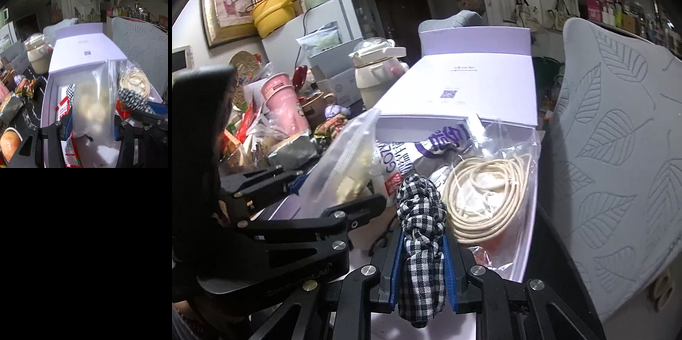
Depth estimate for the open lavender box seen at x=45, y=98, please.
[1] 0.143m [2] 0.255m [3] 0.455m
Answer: [1] 0.143m
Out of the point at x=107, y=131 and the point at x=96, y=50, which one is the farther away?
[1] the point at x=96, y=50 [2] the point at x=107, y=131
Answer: [1] the point at x=96, y=50
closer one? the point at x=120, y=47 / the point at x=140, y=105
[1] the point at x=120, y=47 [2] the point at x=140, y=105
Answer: [2] the point at x=140, y=105
